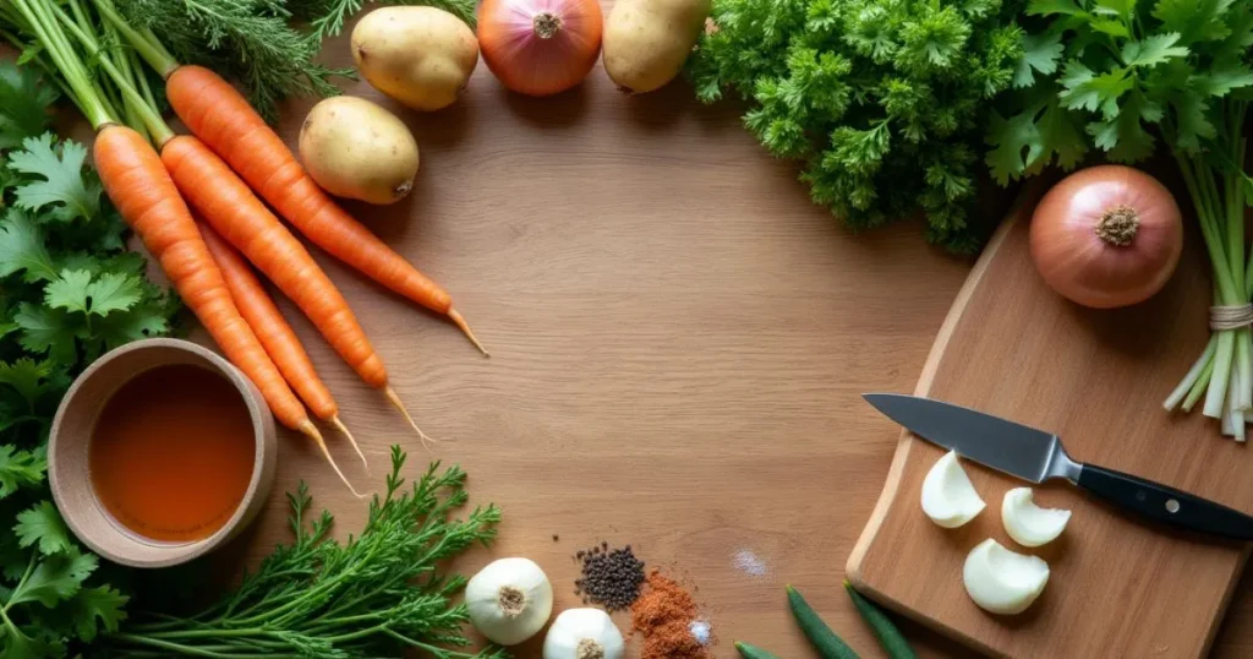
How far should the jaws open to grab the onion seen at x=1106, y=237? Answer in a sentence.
To grasp the onion seen at x=1106, y=237, the gripper must open about 7.2 cm.
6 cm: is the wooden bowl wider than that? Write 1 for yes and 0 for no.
1
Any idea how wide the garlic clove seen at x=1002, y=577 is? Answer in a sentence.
The real width of the garlic clove seen at x=1002, y=577 is roughly 3.0 cm.
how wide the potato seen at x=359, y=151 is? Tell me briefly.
The potato seen at x=359, y=151 is approximately 4.8 cm in width.
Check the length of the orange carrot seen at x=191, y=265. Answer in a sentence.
The true length of the orange carrot seen at x=191, y=265, not its pixel size, is 21.6 cm.
